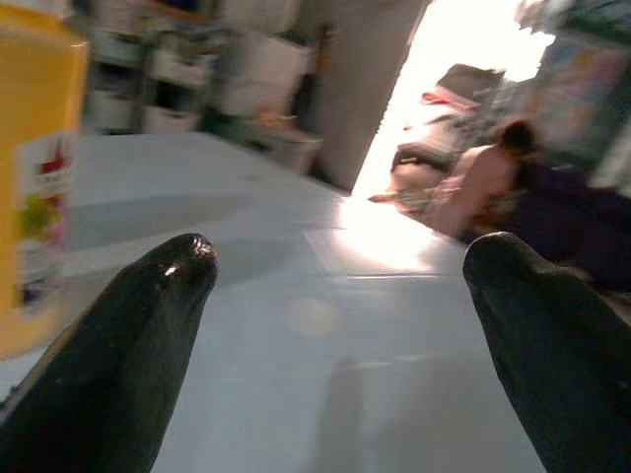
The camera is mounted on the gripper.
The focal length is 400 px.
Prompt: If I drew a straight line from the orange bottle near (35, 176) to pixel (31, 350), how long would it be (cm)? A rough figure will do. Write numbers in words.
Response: nine centimetres

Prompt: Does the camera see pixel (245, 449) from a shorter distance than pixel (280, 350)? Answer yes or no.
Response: yes

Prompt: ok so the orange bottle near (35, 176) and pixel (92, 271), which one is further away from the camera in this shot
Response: pixel (92, 271)

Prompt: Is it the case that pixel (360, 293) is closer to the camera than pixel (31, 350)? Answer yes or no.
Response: no

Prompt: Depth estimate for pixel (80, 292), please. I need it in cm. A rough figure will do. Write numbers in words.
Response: twenty-five centimetres

